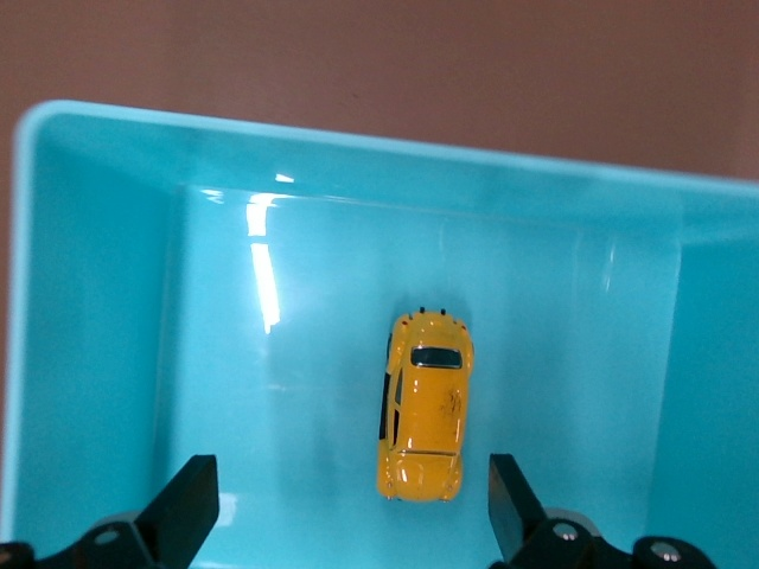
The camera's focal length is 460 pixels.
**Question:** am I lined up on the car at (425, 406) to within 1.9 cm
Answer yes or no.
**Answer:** No.

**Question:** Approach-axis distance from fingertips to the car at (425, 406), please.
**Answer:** 5.1 cm.

